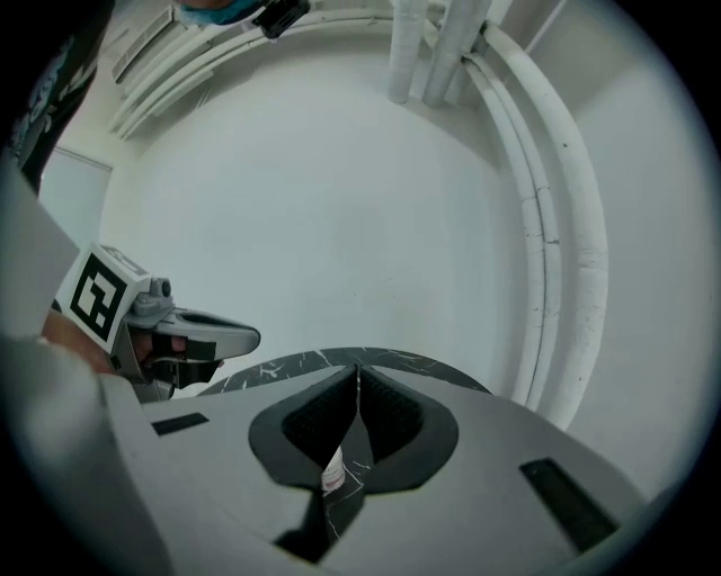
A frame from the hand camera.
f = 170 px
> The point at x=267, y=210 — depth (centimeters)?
68.4 cm
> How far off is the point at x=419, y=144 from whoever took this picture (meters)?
0.644 m
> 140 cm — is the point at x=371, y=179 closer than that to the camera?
Yes
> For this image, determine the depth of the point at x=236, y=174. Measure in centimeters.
67.7 cm
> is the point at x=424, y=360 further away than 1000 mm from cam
No
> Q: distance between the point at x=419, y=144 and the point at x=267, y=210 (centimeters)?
77.7 cm
